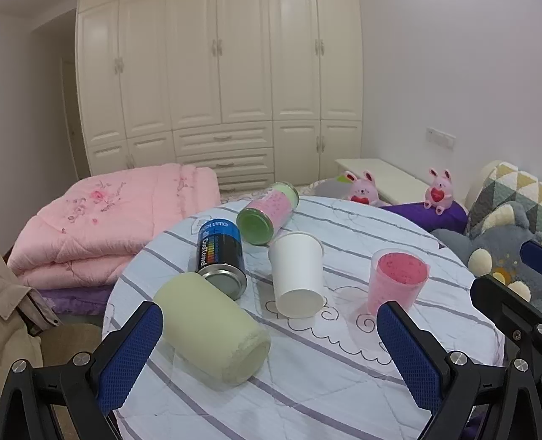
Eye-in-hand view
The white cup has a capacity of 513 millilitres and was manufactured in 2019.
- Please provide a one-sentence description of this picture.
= Several cups and similar containers stand or lie on a round table with a striped surface in a bedroom, with a black gripper visible at the lower edges.
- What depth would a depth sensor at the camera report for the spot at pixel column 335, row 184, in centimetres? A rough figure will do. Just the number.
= 144
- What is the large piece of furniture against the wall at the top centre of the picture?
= A white wardrobe
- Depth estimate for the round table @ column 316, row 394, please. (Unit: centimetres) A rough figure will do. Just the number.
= 19
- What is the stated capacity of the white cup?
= The stated capacity of the white cup is 513 millilitres.
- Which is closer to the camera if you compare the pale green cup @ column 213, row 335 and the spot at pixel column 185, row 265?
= pale green cup @ column 213, row 335
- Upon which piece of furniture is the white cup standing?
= The round striped table
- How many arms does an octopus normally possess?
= An octopus normally possesses eight arms.
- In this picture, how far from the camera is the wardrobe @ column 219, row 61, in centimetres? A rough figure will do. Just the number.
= 165
